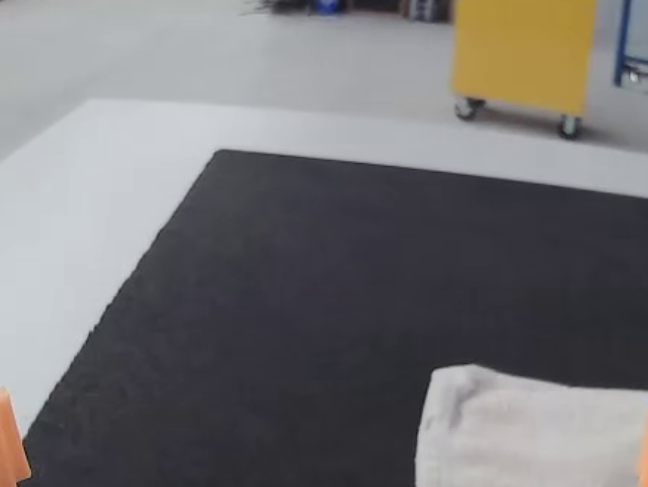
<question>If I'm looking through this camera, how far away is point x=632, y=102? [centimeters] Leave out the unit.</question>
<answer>417.3</answer>
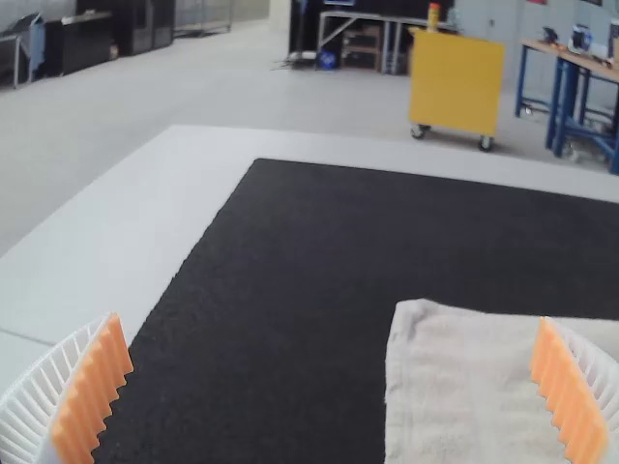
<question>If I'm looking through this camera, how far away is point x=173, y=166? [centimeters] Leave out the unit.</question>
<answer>83.0</answer>
